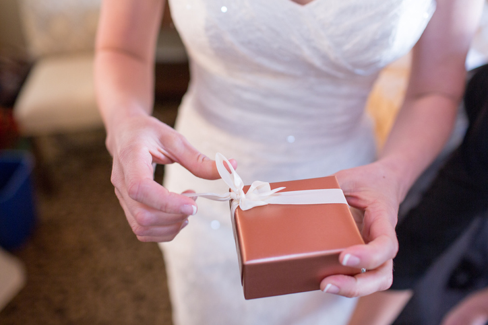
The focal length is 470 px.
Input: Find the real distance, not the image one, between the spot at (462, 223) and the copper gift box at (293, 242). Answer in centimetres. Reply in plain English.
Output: The 3D distance between the spot at (462, 223) and the copper gift box at (293, 242) comes to 23.7 cm.
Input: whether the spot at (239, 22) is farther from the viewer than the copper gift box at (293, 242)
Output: yes
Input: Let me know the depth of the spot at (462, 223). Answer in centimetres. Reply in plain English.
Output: The spot at (462, 223) sits 46.5 cm from the camera.
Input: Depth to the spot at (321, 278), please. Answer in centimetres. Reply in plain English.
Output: From the lens, the spot at (321, 278) is about 32.9 cm away.
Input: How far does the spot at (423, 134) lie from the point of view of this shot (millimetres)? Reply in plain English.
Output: The spot at (423, 134) lies at roughly 444 mm from the camera.
